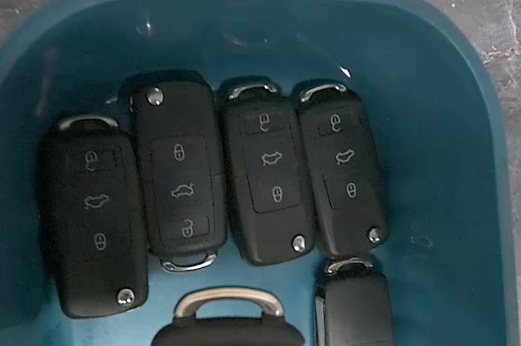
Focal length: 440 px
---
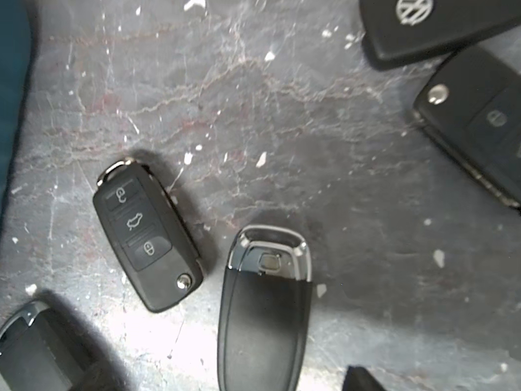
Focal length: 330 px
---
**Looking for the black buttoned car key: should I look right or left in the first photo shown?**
Right.

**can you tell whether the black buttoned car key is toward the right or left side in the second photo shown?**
Left.

